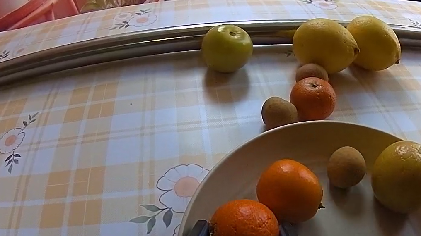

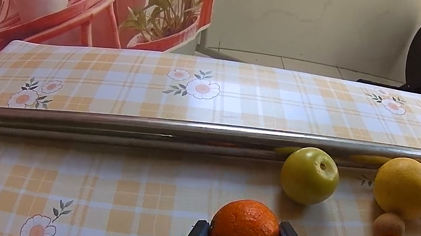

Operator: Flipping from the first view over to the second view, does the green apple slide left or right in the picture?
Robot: right
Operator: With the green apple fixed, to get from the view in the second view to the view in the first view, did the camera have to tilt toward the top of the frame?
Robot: no
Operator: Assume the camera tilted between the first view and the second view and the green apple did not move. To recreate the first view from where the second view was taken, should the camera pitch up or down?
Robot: down
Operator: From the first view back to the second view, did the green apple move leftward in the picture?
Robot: no
